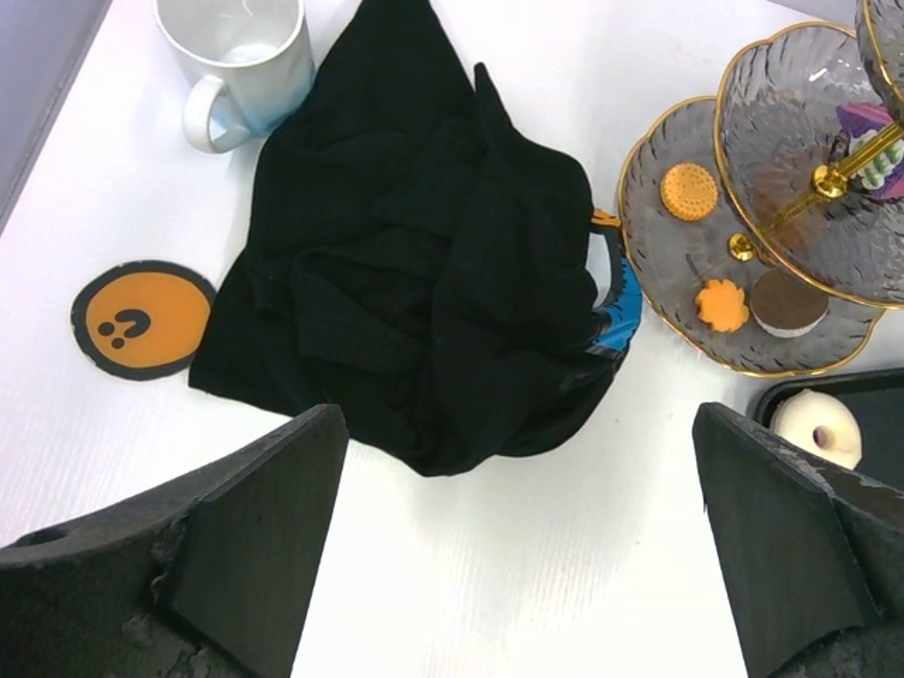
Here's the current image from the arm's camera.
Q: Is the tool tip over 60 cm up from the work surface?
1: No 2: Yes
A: 1
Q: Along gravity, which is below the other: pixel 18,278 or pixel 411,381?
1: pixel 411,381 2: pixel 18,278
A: 2
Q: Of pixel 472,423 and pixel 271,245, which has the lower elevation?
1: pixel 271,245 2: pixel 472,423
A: 1
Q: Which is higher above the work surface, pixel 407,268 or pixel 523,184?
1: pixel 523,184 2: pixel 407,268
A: 1
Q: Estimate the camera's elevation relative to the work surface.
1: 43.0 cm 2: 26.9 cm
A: 1
